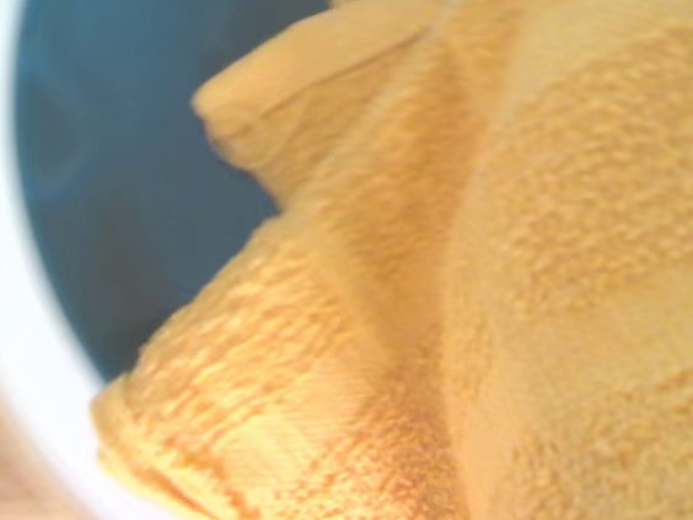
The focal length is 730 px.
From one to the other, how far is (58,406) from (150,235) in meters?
0.048

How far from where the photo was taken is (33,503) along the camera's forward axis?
7.21 inches

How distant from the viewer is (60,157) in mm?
184

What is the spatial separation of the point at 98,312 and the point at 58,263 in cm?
1.6

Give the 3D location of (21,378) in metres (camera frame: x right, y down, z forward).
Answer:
(-0.081, 0.029, 0.184)

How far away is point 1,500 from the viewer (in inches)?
7.19

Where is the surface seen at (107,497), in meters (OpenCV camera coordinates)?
(-0.059, 0.059, 0.184)

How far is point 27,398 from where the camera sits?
0.603 feet

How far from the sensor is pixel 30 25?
0.185m

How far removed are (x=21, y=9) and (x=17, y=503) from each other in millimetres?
122

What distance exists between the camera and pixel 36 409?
184 millimetres

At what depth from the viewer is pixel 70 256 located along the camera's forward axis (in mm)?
184

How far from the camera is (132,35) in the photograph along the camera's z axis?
0.186 m

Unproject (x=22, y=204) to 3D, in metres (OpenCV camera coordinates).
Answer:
(-0.080, -0.014, 0.184)

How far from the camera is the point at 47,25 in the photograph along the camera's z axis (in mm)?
185

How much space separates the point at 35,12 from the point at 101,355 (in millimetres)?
87
